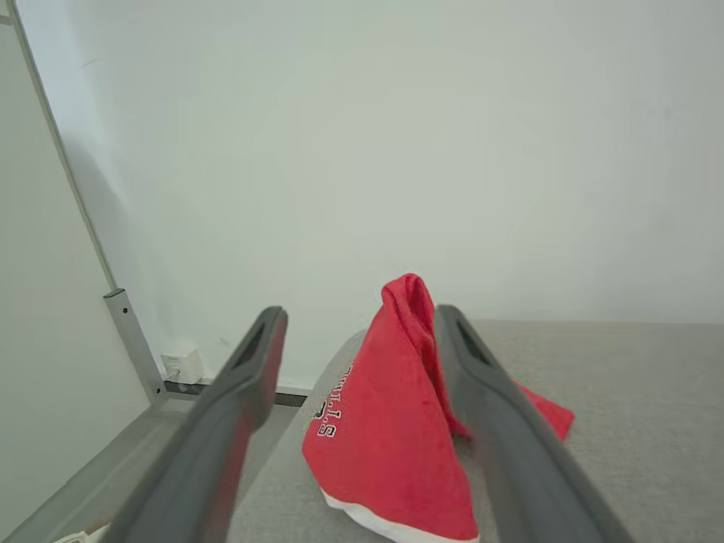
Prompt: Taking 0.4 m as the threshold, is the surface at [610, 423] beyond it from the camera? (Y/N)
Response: N

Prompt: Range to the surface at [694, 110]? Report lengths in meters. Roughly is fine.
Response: roughly 0.52 m

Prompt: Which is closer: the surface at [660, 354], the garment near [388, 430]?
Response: the garment near [388, 430]

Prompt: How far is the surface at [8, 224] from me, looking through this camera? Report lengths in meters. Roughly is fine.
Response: roughly 0.59 m

